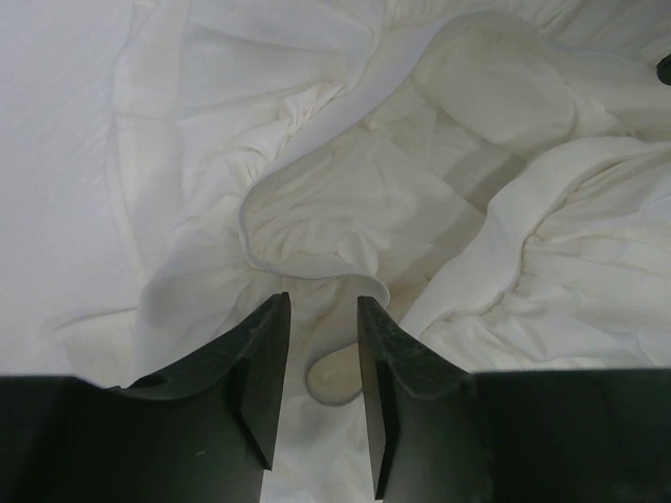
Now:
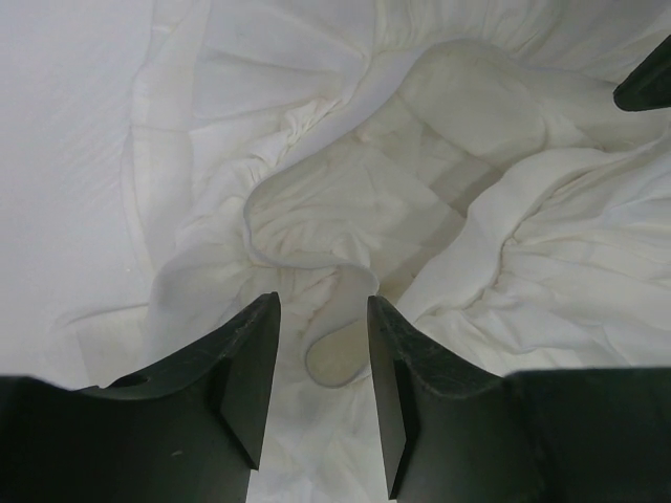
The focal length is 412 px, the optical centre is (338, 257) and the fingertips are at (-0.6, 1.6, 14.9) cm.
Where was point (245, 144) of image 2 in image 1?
[240, 134]
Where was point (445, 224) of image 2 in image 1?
[460, 220]
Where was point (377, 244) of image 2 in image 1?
[386, 243]
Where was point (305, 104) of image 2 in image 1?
[306, 89]
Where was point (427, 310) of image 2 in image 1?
[440, 316]
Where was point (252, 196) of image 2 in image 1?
[250, 195]
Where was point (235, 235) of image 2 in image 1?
[231, 237]
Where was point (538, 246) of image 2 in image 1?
[564, 245]
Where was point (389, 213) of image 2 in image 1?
[399, 208]
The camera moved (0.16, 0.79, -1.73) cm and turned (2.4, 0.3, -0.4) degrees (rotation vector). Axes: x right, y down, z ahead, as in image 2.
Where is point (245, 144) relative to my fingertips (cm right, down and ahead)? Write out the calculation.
Same point in image 1: (240, 134)
Lens distortion: small
Corrected for the turn = (240, 134) rotated by (-2.4, -0.3, 0.4) degrees = (240, 152)
Disparity in y = 152 - 144 = 8 px, too small to triangulate
Depth ~ 19.2 cm
Right of the camera = (x - centre x) * depth / focal length = (245 - 338) * 19.2 / 412 = -4.3 cm
Down from the camera = (y - centre y) * depth / focal length = (144 - 257) * 19.2 / 412 = -5.3 cm
Offset = (right, down, depth) - fingertips = (-4.3, -5.3, 19.2) - (-0.6, 1.6, 14.9) = (-3.7, -6.9, 4.3) cm
Is that point where the fingertips would close? no
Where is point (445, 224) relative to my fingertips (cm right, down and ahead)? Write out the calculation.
Same point in image 1: (460, 220)
Lens distortion: small
Corrected for the turn = (460, 220) rotated by (-2.4, -0.3, 0.4) degrees = (458, 238)
Disparity in y = 238 - 224 = 14 px
Pixels from centre = 238 - 257 = -19 px
Depth = (focal length * move down - pixels from centre * move ahead) / disparity = (412 * 0.79 - (-19) * (-1.73)) / 14 = (325.48 - 32.87) / 14 = 292.61 / 14 = 20.9 cm
Right of the camera = (x - centre x) * depth / focal length = (445 - 338) * 20.9 / 412 = 5.4 cm
Down from the camera = (y - centre y) * depth / focal length = (224 - 257) * 20.9 / 412 = -1.7 cm
Offset = (right, down, depth) - fingertips = (5.4, -1.7, 20.9) - (-0.6, 1.6, 14.9) = (6.0, -3.3, 6.0) cm
Is that point where the fingertips would close? no
